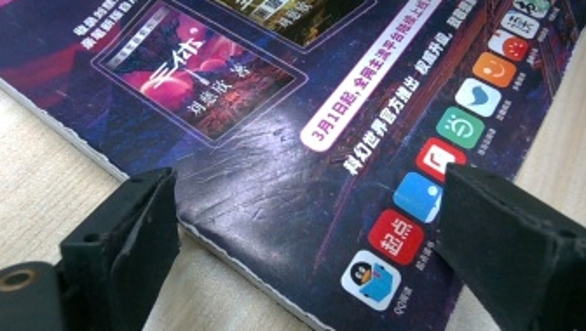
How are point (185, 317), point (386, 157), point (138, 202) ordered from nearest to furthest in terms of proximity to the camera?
point (138, 202), point (185, 317), point (386, 157)

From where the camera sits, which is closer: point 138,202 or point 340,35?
point 138,202

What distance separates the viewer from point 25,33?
5.08 inches

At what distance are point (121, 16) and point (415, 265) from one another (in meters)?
0.13

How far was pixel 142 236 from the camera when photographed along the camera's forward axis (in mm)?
69

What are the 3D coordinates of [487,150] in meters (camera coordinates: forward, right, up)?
(0.123, 0.062, 0.005)

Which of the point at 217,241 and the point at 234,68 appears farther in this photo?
the point at 234,68

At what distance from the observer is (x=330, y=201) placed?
0.11m

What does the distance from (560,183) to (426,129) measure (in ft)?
0.15

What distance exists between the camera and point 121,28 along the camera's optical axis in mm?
134

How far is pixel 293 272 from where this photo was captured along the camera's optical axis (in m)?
0.10

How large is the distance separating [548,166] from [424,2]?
0.08 m

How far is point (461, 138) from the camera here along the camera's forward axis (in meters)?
0.12

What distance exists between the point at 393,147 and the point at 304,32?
0.06 meters

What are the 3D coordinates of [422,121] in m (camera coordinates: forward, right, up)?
(0.126, 0.043, 0.015)

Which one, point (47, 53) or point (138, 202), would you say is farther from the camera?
point (47, 53)

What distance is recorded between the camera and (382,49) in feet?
0.45

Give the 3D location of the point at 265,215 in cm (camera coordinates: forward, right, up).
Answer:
(10.7, -0.8, -1.4)

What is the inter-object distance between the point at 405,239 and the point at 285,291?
3.7cm

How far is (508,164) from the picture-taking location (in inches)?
4.82

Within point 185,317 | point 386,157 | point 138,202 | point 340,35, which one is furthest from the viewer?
point 340,35

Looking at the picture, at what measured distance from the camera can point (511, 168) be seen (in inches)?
4.81

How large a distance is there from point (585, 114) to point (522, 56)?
0.098 ft
